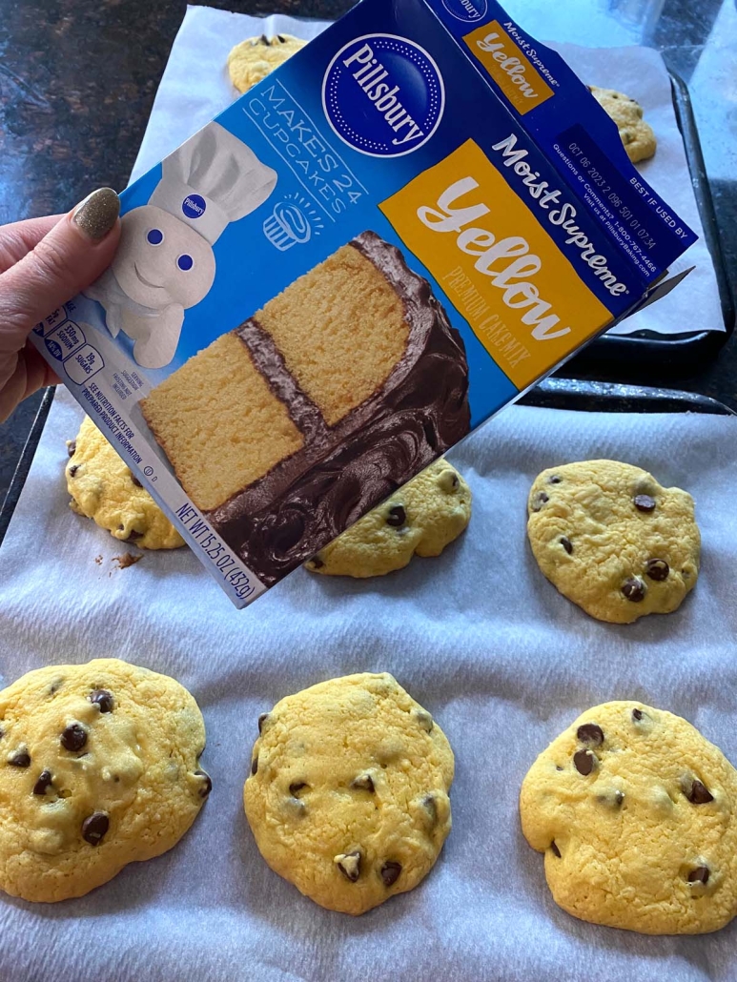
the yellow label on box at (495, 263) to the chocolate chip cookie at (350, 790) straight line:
18 cm
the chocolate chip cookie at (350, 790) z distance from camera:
36 cm
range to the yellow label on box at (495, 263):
30 cm
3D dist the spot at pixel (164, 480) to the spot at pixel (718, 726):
21 cm
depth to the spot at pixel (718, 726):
39 cm
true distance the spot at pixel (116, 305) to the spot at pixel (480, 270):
10 cm
